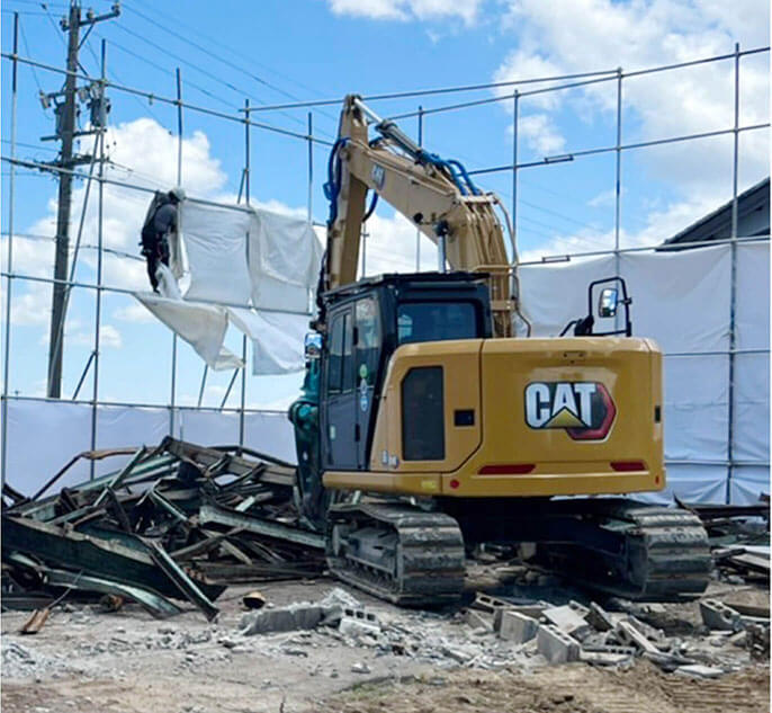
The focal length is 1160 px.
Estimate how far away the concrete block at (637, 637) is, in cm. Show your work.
Endpoints: (618, 622), (656, 653)
Real size: about 32.8 cm
Size in the image = sqrt((656 - 618)^2 + (653 - 622)^2) = 49 px
Depth = focal length * real size / size in the image = 1160 * 32.8 / 49 = 776.5 cm
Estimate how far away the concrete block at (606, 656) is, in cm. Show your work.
Endpoints: (579, 655), (630, 661)
Real size: about 32.4 cm
Size in the image = sqrt((630 - 579)^2 + (661 - 655)^2) = 51 px
Depth = focal length * real size / size in the image = 1160 * 32.4 / 51 = 736.9 cm
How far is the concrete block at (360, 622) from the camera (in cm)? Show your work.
Endpoints: (338, 623), (381, 628)
Real size: about 29.5 cm
Size in the image = sqrt((381 - 338)^2 + (628 - 623)^2) = 43 px
Depth = focal length * real size / size in the image = 1160 * 29.5 / 43 = 795.8 cm
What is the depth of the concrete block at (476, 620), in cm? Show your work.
Endpoints: (464, 616), (492, 623)
Real size: about 21.3 cm
Size in the image = sqrt((492 - 464)^2 + (623 - 616)^2) = 29 px
Depth = focal length * real size / size in the image = 1160 * 21.3 / 29 = 852.0 cm
